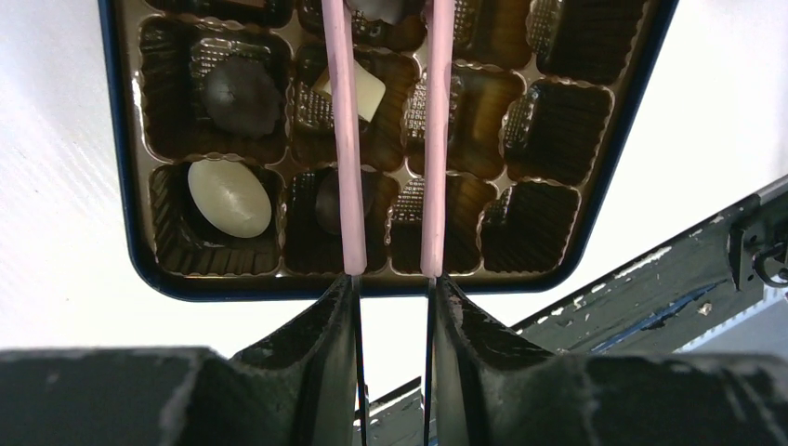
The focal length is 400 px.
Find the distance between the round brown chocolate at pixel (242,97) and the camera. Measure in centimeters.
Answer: 15.1 centimeters
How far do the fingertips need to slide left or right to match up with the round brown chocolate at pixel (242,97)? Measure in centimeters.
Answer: left by 5.7 centimeters
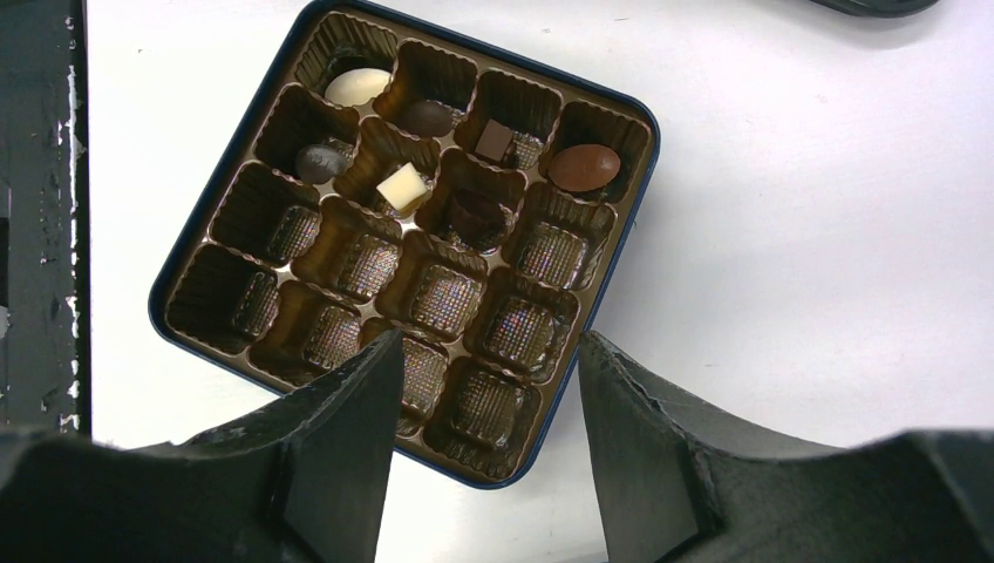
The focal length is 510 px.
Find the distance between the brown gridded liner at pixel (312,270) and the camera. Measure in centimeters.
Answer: 24.7 centimeters
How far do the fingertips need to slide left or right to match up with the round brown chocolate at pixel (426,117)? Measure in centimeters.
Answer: left by 3.5 centimeters
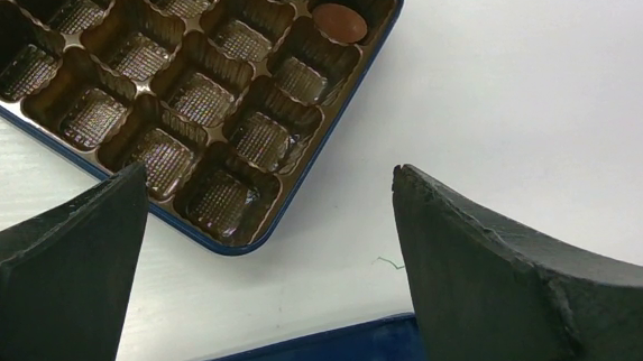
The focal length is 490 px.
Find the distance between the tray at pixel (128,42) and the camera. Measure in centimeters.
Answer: 28.9 centimeters
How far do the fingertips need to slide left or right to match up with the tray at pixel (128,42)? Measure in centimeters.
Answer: left by 8.5 centimeters
